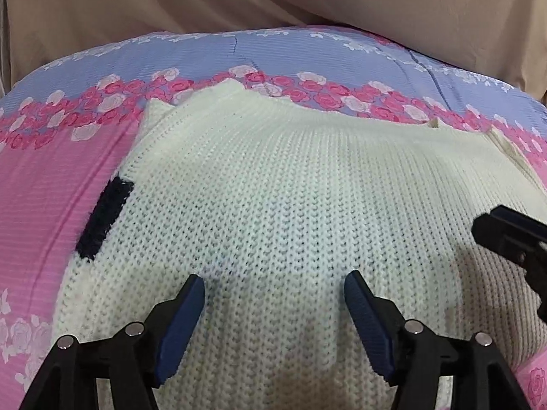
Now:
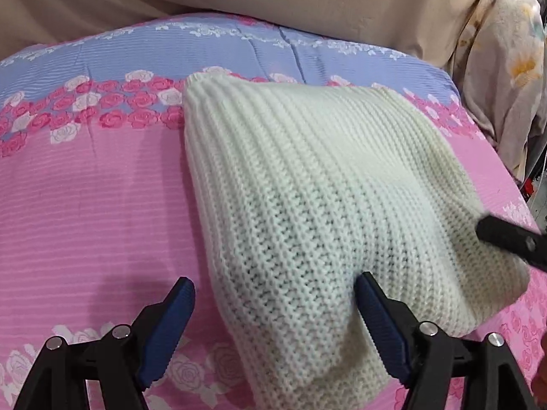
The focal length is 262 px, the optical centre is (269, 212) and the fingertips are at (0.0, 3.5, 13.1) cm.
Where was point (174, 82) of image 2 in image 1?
[349, 90]
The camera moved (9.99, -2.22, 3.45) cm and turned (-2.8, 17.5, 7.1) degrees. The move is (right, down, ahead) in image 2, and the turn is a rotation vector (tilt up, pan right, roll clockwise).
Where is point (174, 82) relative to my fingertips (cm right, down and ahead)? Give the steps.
In image 1: (349, 90)
Lens distortion: too large to triangulate
Depth by eye ≈ 26.6 cm
Right of the camera ≈ -11.2 cm
Down from the camera ≈ -15.3 cm
From the fingertips = (right, down, depth) − fingertips = (-11.2, -15.3, 26.6) − (0.0, 3.5, 13.1) = (-11.2, -18.8, 13.5) cm
Between the fingers? no
